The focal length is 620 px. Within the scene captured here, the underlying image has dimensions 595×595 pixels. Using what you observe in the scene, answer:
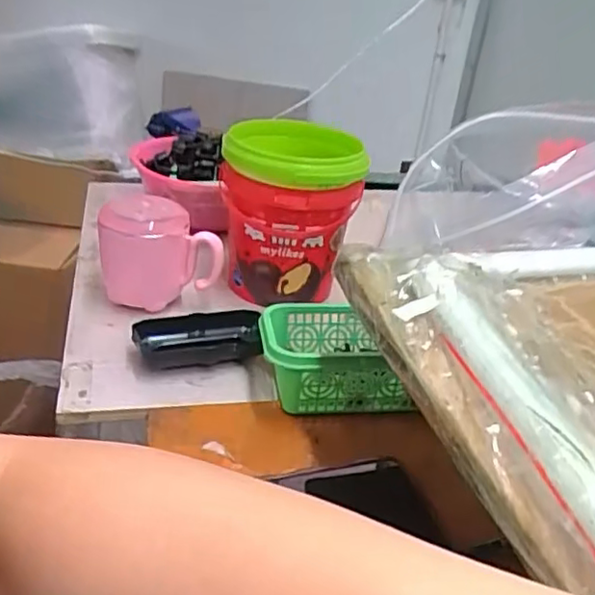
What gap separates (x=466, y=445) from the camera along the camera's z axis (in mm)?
261

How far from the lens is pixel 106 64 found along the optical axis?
1.63m

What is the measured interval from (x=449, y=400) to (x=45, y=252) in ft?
4.53

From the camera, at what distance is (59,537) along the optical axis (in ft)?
0.55

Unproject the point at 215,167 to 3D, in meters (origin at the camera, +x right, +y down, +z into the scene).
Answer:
(-0.094, -0.149, 0.712)

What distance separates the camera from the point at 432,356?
312 millimetres

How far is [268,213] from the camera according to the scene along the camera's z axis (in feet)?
1.81

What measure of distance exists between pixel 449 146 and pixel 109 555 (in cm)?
50.2

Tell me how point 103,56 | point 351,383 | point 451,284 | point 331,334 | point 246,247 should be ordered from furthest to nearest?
1. point 103,56
2. point 246,247
3. point 331,334
4. point 351,383
5. point 451,284

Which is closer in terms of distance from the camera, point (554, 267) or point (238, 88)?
point (554, 267)

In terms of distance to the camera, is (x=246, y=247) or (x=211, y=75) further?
(x=211, y=75)

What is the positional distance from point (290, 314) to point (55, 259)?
43.57 inches

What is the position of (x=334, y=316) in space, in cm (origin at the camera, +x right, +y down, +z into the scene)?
(3.1, 1.6, 51.9)

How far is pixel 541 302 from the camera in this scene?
371 mm

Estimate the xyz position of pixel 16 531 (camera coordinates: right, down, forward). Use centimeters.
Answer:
(-7.9, 6.6, 17.5)

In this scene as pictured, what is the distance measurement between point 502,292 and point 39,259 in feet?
4.45

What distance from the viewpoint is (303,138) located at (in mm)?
628

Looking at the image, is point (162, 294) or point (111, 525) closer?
point (111, 525)

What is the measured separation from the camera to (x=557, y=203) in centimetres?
46.6

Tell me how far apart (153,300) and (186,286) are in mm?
43

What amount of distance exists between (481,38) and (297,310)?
1.46 m

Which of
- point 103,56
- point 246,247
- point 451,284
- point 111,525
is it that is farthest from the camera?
point 103,56

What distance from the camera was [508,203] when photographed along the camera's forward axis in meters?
0.45
